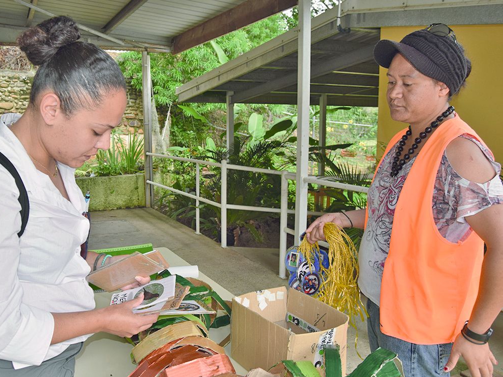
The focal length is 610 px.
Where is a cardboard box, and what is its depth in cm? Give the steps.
Pixel: (284, 327)
Edge pixels: (230, 327), (347, 329)
Span in pixels = √((347 - 230)² + (329 - 327)²) = 117 px
Actual span ≈ 26.7 cm
Depth = focal length · actual span / span in pixels = 610 · 26.7 / 117 = 139.2 cm
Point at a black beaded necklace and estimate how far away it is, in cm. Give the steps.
Pixel: (417, 141)
Edge pixels: (390, 174), (450, 105)
Span in pixels = √((450 - 390)² + (174 - 105)²) = 91 px
Actual span ≈ 22.4 cm
Depth = focal length · actual span / span in pixels = 610 · 22.4 / 91 = 150.2 cm
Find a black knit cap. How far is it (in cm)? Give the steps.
Pixel: (428, 56)
Edge pixels: (378, 42), (470, 69)
Span in pixels = √((470 - 378)² + (69 - 42)²) = 96 px
Actual span ≈ 21.9 cm
Depth = focal length · actual span / span in pixels = 610 · 21.9 / 96 = 139.2 cm
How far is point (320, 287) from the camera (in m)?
1.590
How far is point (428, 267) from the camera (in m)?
1.360
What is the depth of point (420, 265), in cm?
136.3
